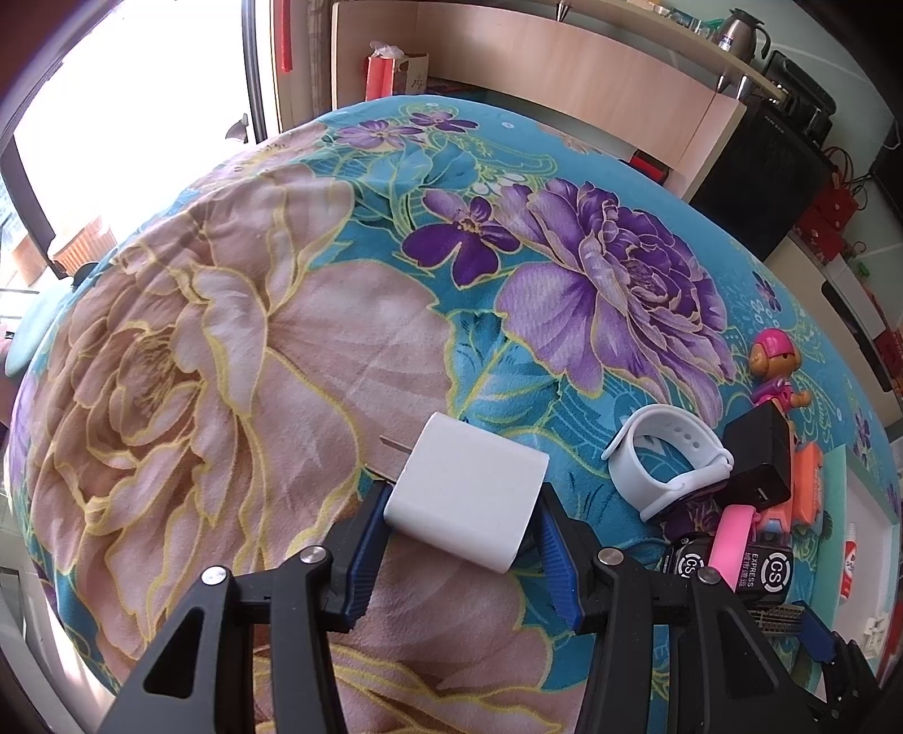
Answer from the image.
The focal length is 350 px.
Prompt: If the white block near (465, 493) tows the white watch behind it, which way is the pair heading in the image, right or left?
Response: left

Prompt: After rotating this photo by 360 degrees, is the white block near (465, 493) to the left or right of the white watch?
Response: left

